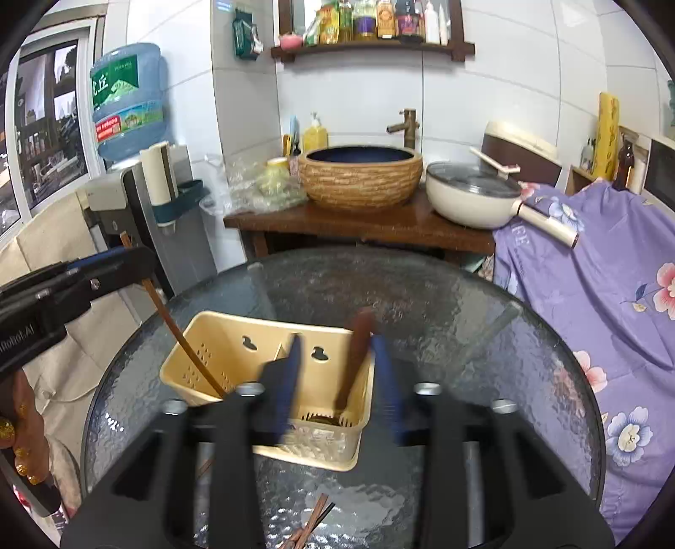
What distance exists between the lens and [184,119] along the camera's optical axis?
642 millimetres

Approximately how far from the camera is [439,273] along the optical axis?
0.48m

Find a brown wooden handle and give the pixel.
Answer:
(357, 359)

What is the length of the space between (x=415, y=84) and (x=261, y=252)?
0.84 m

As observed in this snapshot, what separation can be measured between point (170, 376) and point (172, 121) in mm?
900

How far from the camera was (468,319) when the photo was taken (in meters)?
0.38

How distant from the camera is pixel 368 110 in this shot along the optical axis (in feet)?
2.83

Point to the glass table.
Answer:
(485, 304)

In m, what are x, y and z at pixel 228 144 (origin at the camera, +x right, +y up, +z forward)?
(-0.347, 0.409, 0.708)

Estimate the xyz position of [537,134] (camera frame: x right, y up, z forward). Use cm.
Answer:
(80.1, 54.9, 69.4)

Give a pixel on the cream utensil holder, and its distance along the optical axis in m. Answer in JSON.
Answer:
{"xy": [236, 359], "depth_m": 0.213}

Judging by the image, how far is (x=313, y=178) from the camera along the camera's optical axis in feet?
2.20

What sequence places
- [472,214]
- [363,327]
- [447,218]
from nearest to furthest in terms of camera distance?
[363,327] < [472,214] < [447,218]

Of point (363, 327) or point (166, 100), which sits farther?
point (166, 100)

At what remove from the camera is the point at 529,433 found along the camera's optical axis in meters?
0.05

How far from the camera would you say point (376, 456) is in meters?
0.23

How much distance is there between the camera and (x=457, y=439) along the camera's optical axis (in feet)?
0.18

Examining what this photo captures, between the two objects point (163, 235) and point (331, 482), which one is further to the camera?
point (163, 235)

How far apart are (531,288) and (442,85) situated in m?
0.77

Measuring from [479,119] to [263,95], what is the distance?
83.9cm
